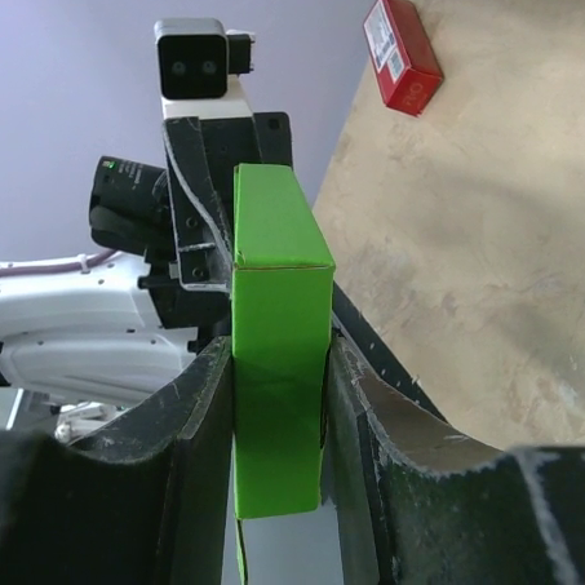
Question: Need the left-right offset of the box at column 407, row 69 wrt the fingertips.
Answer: Right by 11.7 cm.

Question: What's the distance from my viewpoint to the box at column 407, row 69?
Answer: 48.5 cm.

